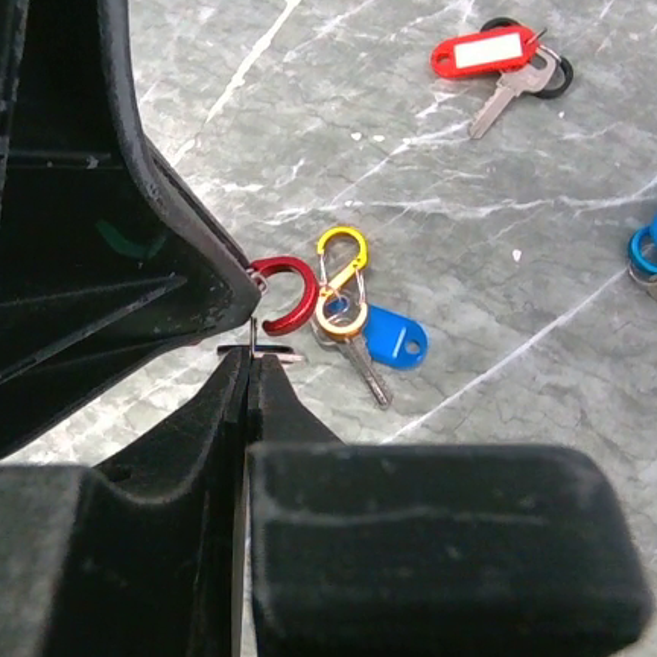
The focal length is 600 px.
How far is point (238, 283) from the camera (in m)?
0.140
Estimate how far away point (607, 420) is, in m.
0.245
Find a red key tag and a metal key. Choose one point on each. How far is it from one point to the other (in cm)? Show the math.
Red key tag: pixel (499, 49), depth ≈ 28.2 cm
Metal key: pixel (530, 79), depth ≈ 28.2 cm
Gap across the image ≈ 2.0 cm
Depth gap = 28.2 - 28.2 = 0.0 cm
Straight-line distance = √(gap across the image² + depth gap²) = √(2.0² + 0.0²) = 2.0 cm
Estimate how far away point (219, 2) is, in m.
0.319
